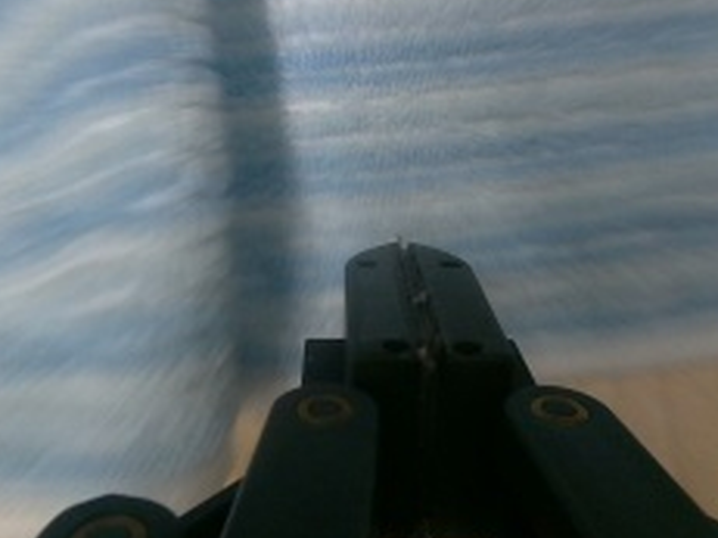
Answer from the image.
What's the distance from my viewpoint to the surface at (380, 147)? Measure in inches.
Close to 5.0 inches.

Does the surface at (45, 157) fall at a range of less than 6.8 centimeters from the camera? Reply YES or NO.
NO.

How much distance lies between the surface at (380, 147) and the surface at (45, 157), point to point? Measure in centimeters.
It's about 6.3 centimeters.

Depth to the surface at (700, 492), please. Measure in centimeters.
14.1 centimeters from the camera.

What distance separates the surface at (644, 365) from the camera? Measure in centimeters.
The camera is 13.5 centimeters from the surface at (644, 365).

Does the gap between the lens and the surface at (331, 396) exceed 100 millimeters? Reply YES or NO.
NO.

